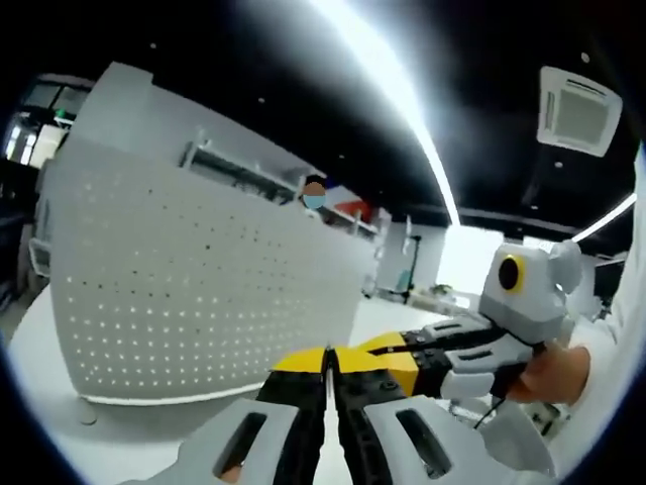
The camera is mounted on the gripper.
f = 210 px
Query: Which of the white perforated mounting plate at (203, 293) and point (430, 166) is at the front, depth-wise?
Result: The white perforated mounting plate at (203, 293), I think.
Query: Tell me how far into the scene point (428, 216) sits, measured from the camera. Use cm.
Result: 502.1 cm from the camera.
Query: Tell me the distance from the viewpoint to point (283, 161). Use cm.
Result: Roughly 336.2 cm from the viewpoint.
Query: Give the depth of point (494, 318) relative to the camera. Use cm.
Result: About 12.5 cm.
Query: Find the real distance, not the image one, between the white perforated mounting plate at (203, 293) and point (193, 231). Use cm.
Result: Roughly 9.1 cm in a straight line.
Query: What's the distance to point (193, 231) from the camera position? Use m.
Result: Point (193, 231) sits about 0.250 m away.
